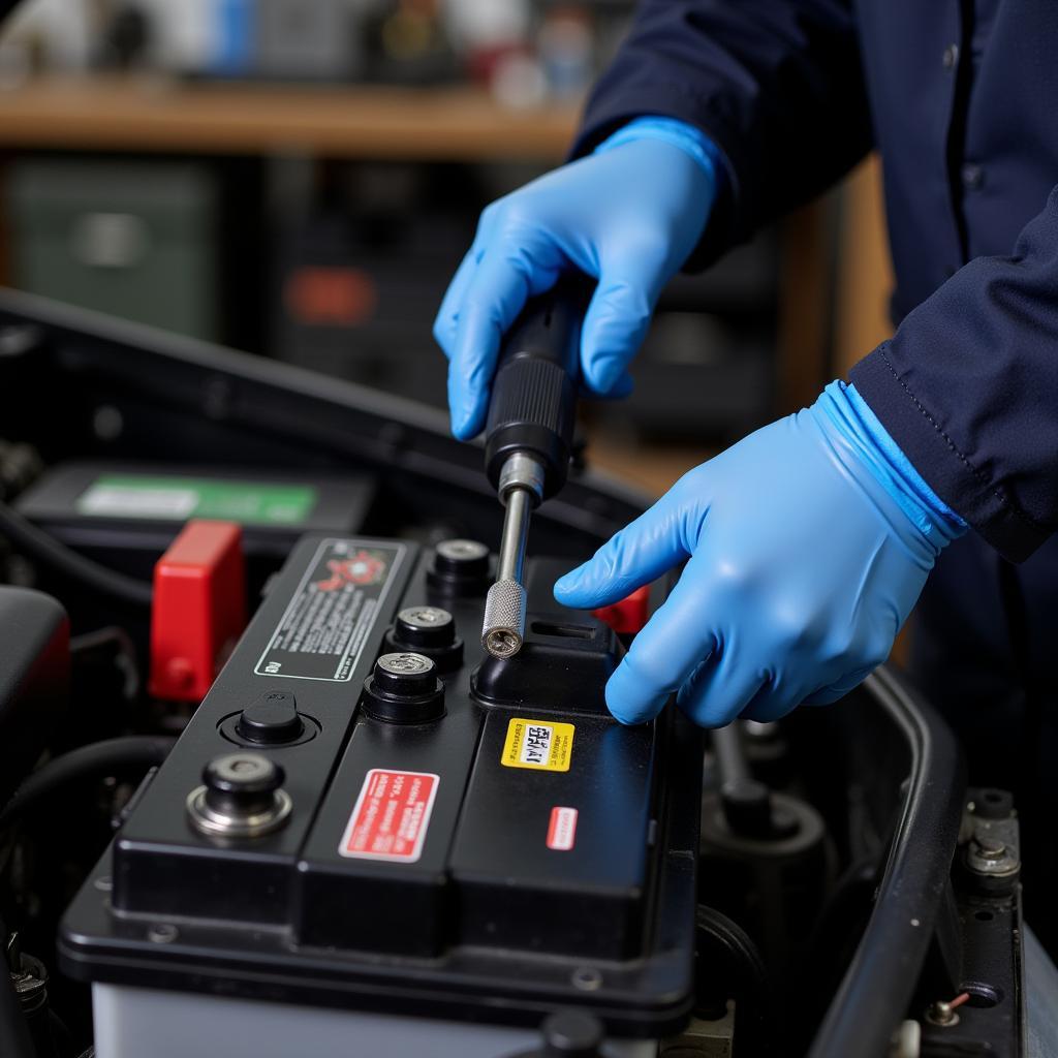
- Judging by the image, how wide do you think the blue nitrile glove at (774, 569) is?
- Approx. 10.7cm
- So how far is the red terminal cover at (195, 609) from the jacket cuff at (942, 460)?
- Approx. 32.3cm
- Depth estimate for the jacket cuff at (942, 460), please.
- Approx. 87.1cm
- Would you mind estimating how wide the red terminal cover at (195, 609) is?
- Approx. 4.0cm
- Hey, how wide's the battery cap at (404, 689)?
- Approx. 3.0cm
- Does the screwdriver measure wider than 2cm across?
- Yes
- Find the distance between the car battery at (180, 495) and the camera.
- Approx. 110.9cm
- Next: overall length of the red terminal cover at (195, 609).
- Approx. 7.9cm
